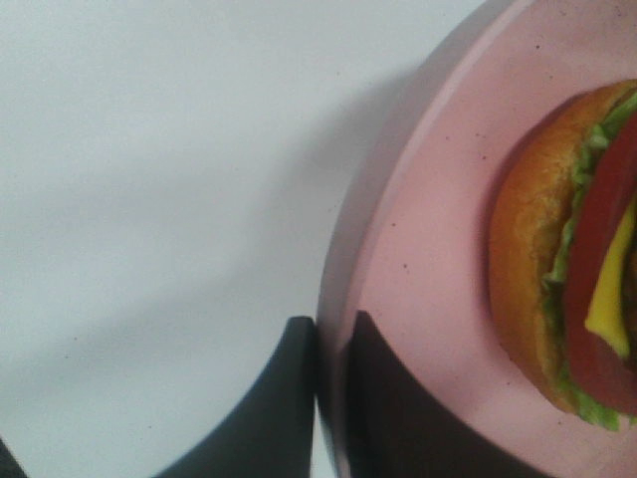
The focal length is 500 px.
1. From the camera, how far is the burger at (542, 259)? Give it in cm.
roughly 12.9 cm
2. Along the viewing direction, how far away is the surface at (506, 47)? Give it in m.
roughly 0.121 m
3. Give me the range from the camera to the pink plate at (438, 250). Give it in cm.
roughly 13.6 cm
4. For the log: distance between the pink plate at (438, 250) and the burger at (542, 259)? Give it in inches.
roughly 1.0 in
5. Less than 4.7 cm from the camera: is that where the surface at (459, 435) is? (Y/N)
N
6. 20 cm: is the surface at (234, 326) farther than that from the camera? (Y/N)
Y
